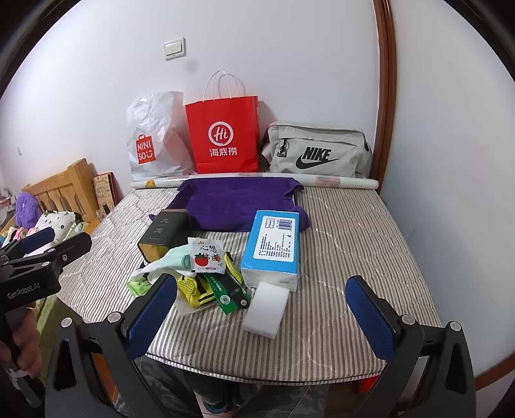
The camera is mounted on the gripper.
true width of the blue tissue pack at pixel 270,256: 8.8 centimetres
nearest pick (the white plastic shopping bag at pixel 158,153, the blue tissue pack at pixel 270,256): The blue tissue pack
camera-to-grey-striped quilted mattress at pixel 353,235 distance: 42.9 centimetres
